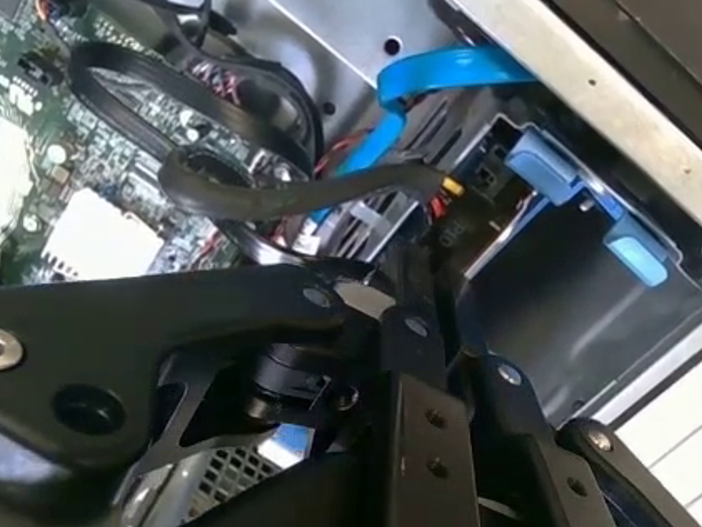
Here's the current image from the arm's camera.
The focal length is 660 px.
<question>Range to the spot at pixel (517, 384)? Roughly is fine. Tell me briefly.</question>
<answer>The estimated depth of the spot at pixel (517, 384) from the camera is 12 cm.</answer>
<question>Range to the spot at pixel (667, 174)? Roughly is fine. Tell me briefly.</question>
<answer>The estimated depth of the spot at pixel (667, 174) from the camera is 13 cm.</answer>
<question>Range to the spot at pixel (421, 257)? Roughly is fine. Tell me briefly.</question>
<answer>The estimated depth of the spot at pixel (421, 257) from the camera is 16 cm.</answer>
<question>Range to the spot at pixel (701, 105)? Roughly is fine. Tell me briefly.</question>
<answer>The estimated depth of the spot at pixel (701, 105) from the camera is 13 cm.</answer>
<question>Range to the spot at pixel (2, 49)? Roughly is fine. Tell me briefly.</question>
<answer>The estimated depth of the spot at pixel (2, 49) from the camera is 30 cm.</answer>
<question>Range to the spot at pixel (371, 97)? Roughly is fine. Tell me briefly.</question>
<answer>The estimated depth of the spot at pixel (371, 97) from the camera is 30 cm.</answer>
